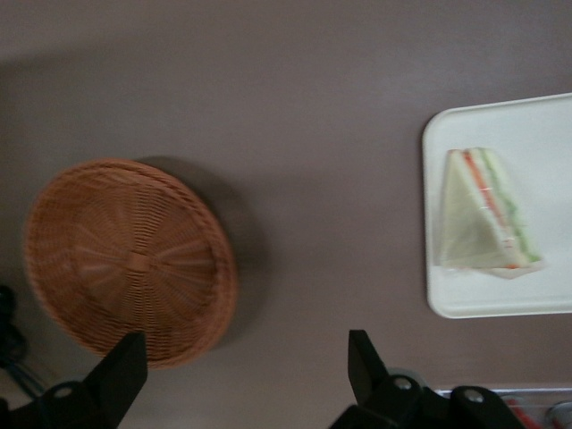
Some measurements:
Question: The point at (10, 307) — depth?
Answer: Roughly 55 cm

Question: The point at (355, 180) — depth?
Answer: Roughly 44 cm

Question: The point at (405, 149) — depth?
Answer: Roughly 42 cm

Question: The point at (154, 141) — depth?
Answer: Roughly 46 cm

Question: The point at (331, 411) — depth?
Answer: Roughly 53 cm

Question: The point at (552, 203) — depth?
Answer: Roughly 41 cm

